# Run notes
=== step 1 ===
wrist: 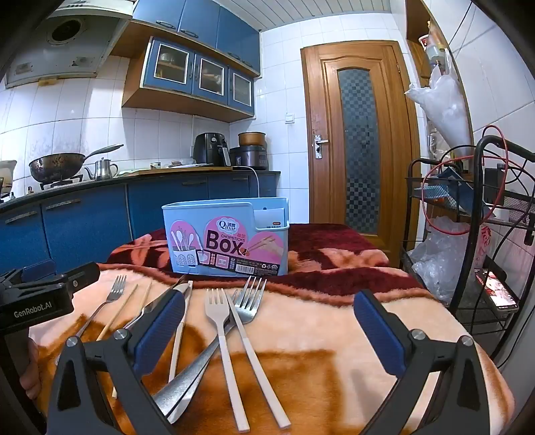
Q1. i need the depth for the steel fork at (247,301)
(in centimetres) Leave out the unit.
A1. 21.9

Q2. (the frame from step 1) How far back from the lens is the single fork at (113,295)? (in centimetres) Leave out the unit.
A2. 21.5

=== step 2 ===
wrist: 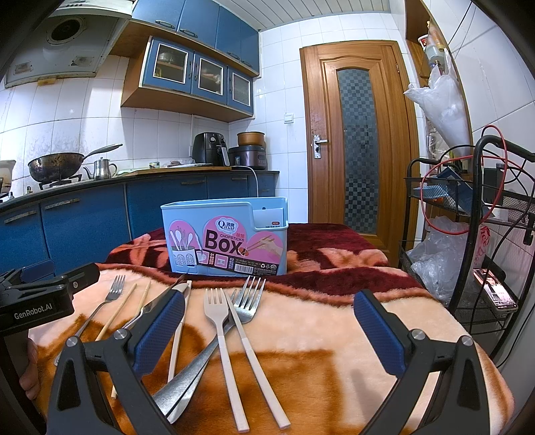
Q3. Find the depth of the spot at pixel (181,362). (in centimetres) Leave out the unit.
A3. 13.1

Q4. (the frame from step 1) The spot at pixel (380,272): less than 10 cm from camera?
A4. No.

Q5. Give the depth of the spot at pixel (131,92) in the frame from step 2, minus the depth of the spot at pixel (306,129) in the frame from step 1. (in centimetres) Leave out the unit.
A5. -64.9

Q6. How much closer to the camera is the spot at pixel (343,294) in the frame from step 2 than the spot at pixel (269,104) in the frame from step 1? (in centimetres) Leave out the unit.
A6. 132.0

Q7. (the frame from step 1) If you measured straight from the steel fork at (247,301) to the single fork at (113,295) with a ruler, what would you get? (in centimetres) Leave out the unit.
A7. 19.0

